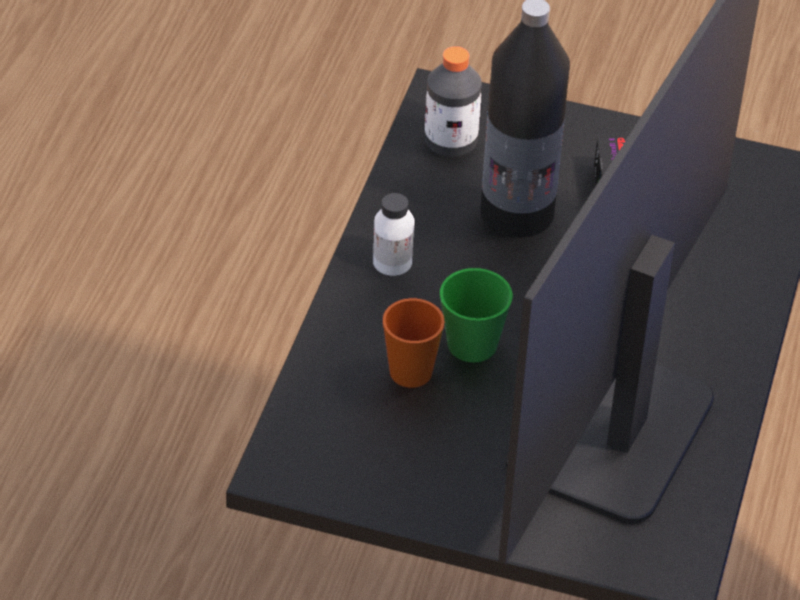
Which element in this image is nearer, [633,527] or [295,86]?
[633,527]

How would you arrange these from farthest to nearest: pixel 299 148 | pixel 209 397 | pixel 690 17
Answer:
pixel 690 17 > pixel 299 148 > pixel 209 397

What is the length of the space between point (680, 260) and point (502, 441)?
0.911 ft

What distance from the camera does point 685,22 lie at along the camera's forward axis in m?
4.61

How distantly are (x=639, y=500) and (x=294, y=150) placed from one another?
1850 millimetres

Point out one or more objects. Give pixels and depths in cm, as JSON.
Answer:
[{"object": "bottle", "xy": [525, 126], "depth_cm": 275.6}, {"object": "monitor", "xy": [623, 299], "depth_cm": 248.1}]

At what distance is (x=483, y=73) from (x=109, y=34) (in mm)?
695

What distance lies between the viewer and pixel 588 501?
2.60m

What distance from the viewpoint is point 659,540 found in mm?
2573

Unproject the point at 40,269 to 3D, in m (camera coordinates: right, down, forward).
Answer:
(-0.601, -0.051, 4.107)

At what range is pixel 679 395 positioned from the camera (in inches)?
106.41

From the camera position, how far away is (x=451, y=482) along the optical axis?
261.9 centimetres

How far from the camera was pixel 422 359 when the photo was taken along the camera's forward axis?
2.67 meters

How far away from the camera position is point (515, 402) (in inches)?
88.04

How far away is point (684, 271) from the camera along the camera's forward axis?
2.85 metres

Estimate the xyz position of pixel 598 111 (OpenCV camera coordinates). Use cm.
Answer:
(24.6, -23.4, 304.1)

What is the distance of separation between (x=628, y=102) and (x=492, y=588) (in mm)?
1140
